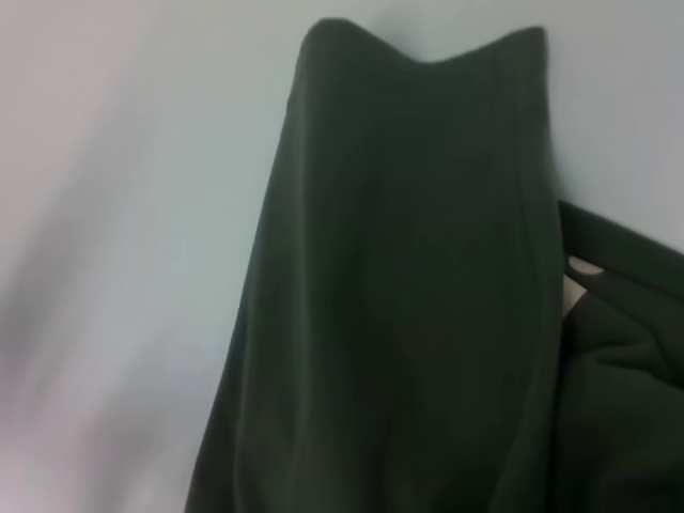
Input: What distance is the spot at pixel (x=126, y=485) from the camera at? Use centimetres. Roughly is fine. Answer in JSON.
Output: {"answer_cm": 34}
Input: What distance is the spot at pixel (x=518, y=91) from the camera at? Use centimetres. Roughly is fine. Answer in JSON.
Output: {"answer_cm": 29}
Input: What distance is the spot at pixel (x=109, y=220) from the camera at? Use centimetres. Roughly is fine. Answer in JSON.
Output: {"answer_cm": 40}
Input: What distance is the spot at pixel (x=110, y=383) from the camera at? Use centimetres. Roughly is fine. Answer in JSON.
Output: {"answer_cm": 36}
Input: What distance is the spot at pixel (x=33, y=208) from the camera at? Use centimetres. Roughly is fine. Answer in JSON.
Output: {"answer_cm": 43}
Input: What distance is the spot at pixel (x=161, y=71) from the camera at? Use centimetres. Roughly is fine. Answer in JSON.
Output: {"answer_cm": 41}
